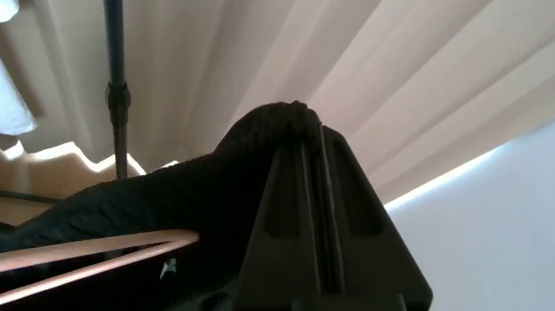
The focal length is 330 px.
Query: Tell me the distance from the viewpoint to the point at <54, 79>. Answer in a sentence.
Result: The distance from the camera to the point at <54, 79> is 35.2 in.
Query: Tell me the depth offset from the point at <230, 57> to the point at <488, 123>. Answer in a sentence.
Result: With the point at <230, 57> set to zero depth, the point at <488, 123> sits at 5.4 in.
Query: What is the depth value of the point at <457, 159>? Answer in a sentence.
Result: From where the picture was taken, the point at <457, 159> is about 43.6 in away.
